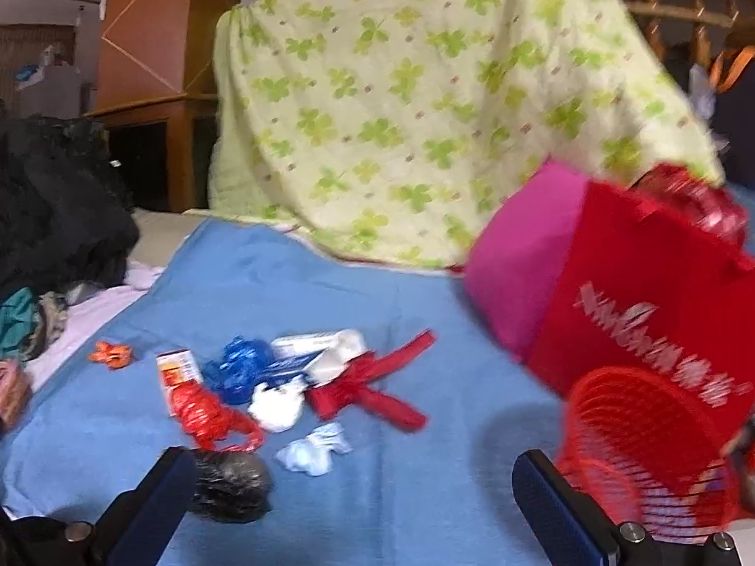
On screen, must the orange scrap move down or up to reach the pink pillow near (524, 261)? up
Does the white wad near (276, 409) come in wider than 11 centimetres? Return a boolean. False
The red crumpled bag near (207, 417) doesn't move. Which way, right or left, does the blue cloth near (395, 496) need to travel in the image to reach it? left
